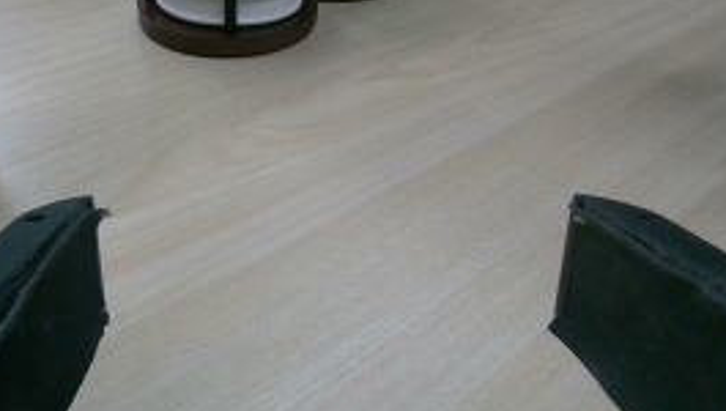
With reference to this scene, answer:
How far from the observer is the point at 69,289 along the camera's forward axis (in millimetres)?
81

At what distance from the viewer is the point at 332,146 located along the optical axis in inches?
10.41

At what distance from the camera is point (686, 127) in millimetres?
312

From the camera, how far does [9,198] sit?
8.42 inches

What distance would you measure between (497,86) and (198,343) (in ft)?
0.70

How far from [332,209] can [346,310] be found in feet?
0.16

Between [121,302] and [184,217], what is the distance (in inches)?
1.72

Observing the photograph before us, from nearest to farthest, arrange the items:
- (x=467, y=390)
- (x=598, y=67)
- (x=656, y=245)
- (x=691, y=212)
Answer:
(x=656, y=245), (x=467, y=390), (x=691, y=212), (x=598, y=67)

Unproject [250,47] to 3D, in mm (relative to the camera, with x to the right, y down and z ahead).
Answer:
(-60, -84, 309)

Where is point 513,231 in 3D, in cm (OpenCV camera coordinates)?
(5.7, 1.0, 23.9)

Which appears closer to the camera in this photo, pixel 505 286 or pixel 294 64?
pixel 505 286

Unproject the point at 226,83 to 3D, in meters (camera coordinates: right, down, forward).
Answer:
(-0.069, -0.061, 0.291)

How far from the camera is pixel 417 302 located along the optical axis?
20.6 centimetres

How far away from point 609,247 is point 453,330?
116 mm

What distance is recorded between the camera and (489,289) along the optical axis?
0.708 ft

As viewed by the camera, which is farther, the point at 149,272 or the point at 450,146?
the point at 450,146

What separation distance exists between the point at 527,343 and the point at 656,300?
0.12m

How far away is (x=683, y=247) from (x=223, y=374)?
0.433 ft

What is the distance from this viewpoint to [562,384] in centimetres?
19.1

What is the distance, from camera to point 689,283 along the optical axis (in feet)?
0.25

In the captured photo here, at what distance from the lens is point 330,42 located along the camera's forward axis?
0.34 meters

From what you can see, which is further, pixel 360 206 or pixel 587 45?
pixel 587 45

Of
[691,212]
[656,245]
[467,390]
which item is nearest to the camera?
[656,245]
